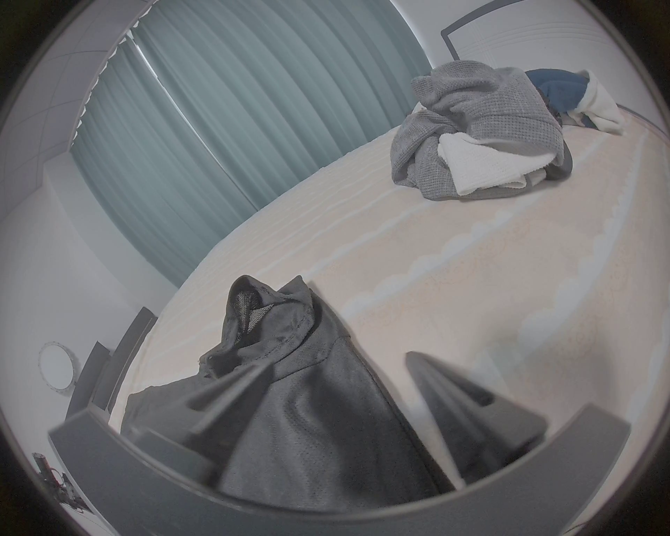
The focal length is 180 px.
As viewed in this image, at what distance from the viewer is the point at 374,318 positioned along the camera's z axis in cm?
11.4

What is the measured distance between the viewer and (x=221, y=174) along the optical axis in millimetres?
1179

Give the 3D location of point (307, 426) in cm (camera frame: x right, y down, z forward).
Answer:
(-1.3, 8.0, 7.4)

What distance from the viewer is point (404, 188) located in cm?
22.6

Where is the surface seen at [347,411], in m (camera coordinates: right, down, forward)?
(0.006, 0.067, 0.071)

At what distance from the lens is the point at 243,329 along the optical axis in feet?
0.473

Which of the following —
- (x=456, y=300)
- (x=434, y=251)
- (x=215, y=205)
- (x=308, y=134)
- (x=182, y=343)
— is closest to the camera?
(x=456, y=300)

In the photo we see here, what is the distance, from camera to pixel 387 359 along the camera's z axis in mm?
90

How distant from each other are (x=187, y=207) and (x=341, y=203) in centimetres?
175.9

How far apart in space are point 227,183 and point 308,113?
80.2 cm

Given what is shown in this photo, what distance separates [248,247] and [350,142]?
1.090 m

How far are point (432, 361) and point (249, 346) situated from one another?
13.2 cm

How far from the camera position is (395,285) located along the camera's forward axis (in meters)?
0.123

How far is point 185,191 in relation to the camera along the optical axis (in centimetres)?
123.7

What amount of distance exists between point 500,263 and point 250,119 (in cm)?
151.1

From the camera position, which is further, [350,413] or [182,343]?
[182,343]

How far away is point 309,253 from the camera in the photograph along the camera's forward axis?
233 millimetres

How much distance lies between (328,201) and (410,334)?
0.333 meters

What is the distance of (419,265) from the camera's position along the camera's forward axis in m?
0.124

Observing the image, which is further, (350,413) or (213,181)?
(213,181)

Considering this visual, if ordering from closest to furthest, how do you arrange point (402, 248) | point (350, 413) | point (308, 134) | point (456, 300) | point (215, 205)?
1. point (350, 413)
2. point (456, 300)
3. point (402, 248)
4. point (308, 134)
5. point (215, 205)

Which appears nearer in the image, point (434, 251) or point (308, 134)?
point (434, 251)

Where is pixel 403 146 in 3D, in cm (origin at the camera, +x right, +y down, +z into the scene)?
(9.5, -16.6, 21.0)
